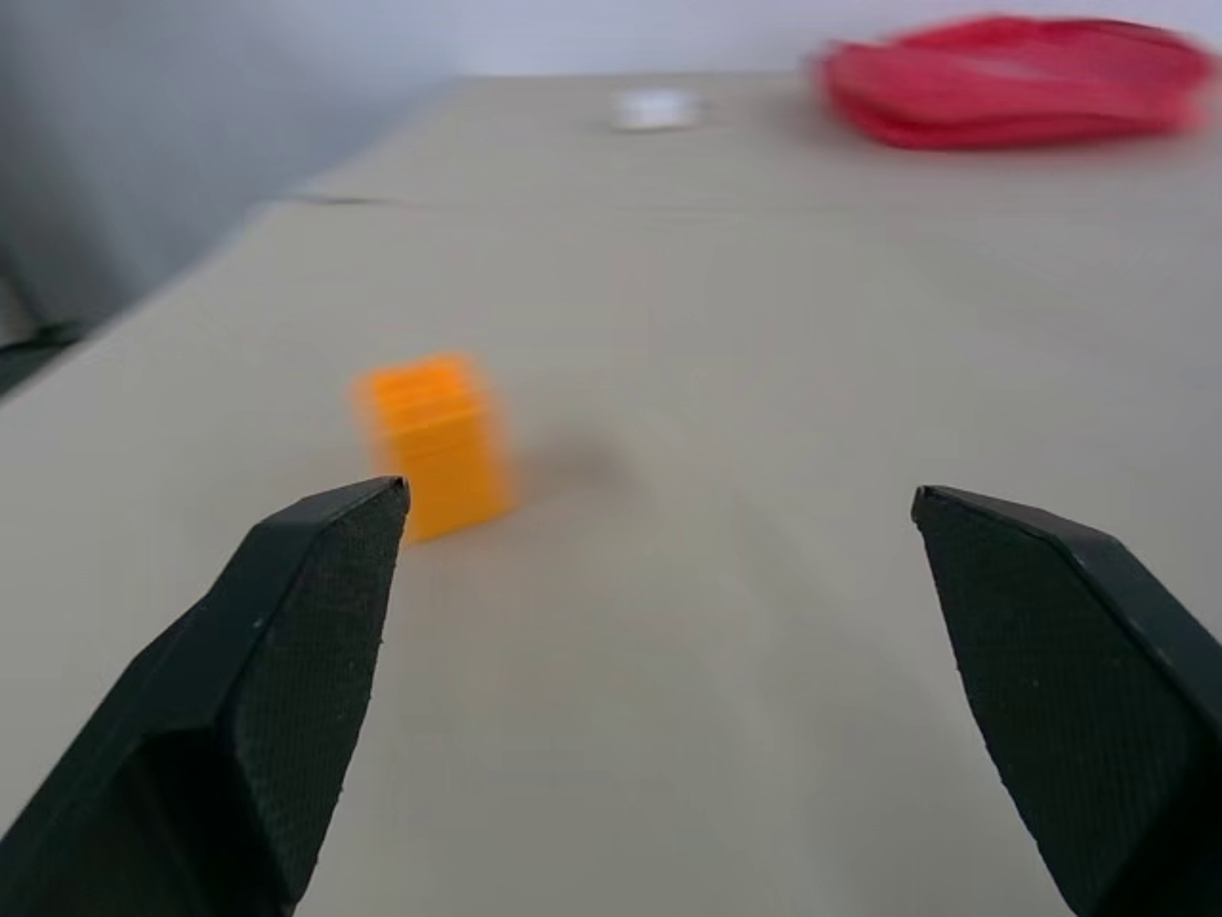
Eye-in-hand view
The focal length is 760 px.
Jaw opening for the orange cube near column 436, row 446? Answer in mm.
I'd estimate 29 mm.
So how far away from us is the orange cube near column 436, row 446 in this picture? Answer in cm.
Estimated at 18.8 cm.
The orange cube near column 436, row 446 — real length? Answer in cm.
About 4.6 cm.
